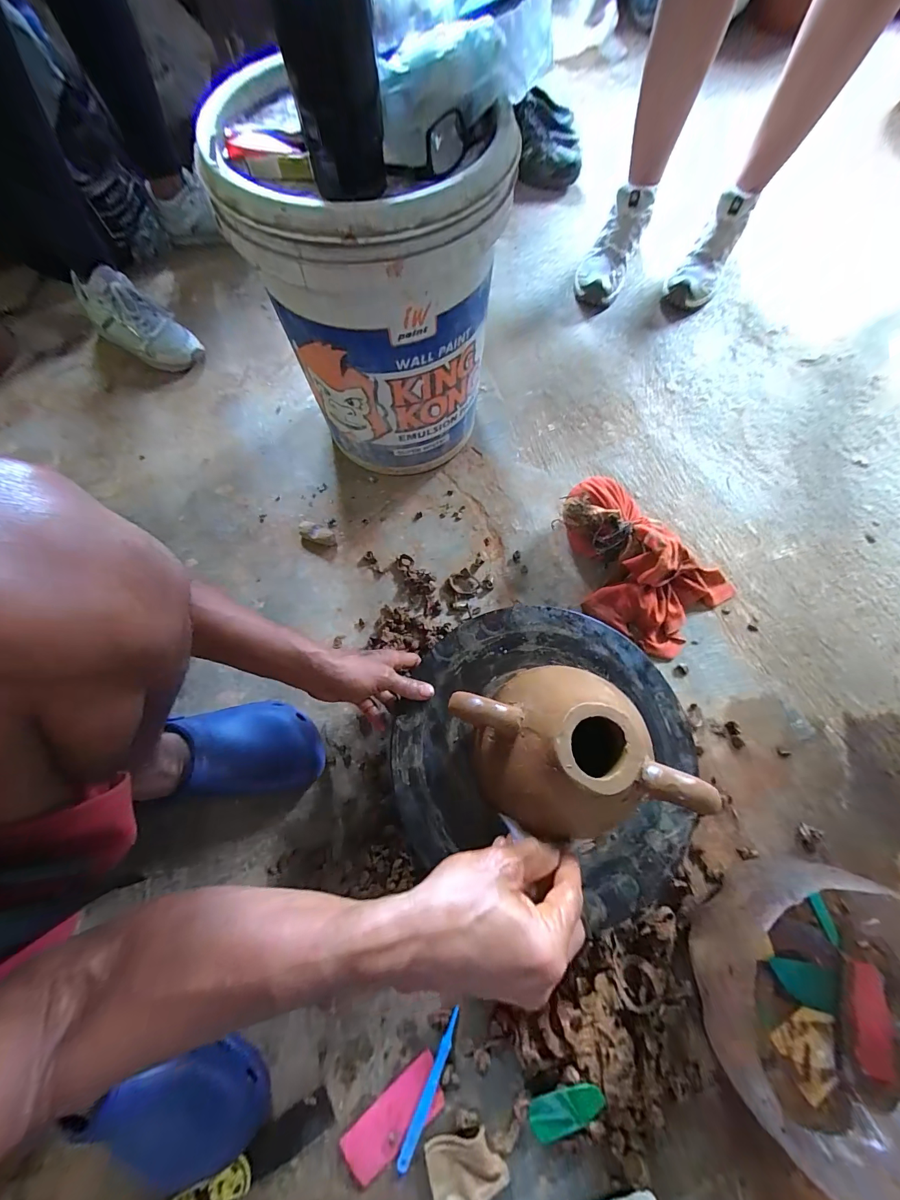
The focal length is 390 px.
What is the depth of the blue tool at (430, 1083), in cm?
41.5
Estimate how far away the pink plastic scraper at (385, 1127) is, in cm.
40.9
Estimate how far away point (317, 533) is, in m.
0.631
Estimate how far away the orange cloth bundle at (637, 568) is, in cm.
58.4
